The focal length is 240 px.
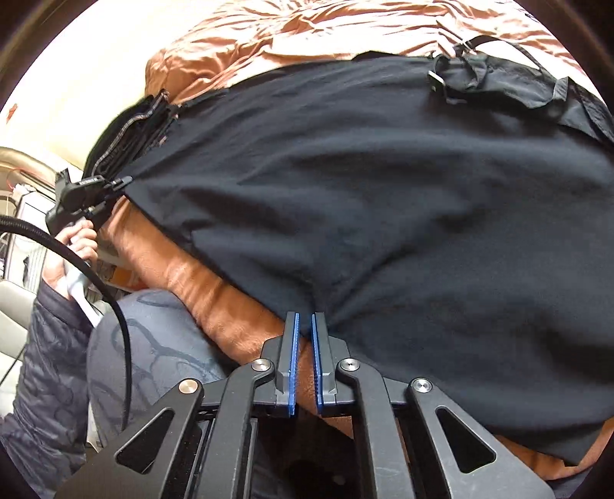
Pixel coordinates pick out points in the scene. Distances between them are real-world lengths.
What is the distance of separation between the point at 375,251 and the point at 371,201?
0.109ft

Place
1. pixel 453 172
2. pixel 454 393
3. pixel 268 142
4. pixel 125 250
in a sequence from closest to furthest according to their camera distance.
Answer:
pixel 454 393, pixel 453 172, pixel 268 142, pixel 125 250

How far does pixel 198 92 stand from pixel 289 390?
1.994 ft

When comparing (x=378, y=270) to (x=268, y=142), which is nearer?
(x=378, y=270)

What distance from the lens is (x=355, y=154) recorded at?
146 mm

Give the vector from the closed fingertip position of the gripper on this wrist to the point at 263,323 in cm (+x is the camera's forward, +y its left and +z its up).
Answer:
(1.0, 2.5, 0.1)

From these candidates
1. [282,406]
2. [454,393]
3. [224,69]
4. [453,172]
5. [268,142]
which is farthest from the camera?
[224,69]

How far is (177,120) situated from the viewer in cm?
37.1

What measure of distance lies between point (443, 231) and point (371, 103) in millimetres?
125

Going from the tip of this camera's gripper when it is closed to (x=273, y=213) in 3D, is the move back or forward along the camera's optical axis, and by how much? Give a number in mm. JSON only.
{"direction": "forward", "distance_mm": 29}

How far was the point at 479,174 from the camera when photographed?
10.7cm

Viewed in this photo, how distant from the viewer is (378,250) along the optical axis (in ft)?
0.397

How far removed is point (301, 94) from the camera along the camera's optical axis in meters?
0.203

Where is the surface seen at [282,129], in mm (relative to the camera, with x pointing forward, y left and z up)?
(191, 20, 117)

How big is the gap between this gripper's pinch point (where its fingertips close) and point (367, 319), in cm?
3.4

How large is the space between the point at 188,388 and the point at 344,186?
0.449ft

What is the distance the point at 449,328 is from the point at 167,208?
25.9 centimetres

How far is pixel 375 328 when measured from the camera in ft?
0.369

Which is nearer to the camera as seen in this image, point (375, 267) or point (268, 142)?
point (375, 267)

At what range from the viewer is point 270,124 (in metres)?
0.201

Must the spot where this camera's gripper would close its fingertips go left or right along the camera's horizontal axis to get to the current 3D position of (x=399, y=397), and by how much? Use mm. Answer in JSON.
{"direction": "right", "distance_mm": 29}

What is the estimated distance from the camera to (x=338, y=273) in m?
0.128

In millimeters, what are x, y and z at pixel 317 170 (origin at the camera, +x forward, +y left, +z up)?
(158, -8, 63)

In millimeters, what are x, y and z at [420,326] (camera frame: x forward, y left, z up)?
(102, -54, -30)

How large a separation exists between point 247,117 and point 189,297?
196 mm

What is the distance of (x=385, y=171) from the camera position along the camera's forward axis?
0.136m
